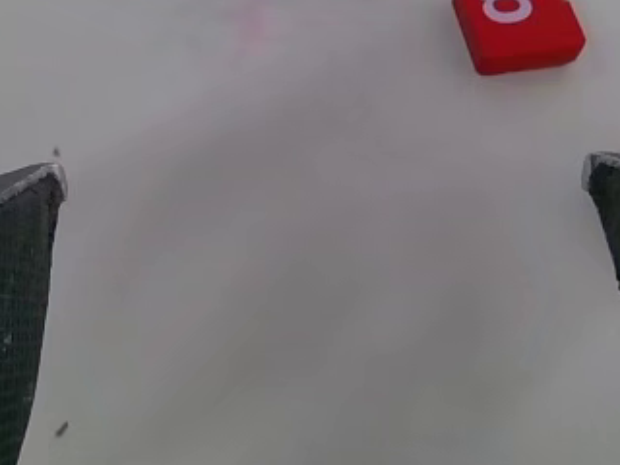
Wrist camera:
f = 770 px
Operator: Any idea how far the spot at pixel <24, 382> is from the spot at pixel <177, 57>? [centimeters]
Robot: Best guess: 14.6cm.
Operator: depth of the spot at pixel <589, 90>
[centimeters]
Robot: Its depth is about 21.3cm.
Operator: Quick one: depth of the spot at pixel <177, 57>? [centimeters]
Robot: Looks like 21.5cm.
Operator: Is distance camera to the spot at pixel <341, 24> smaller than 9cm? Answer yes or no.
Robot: no
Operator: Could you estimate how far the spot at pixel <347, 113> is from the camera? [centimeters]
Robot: It's 20.8cm away.
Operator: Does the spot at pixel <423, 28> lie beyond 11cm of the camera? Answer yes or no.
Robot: yes
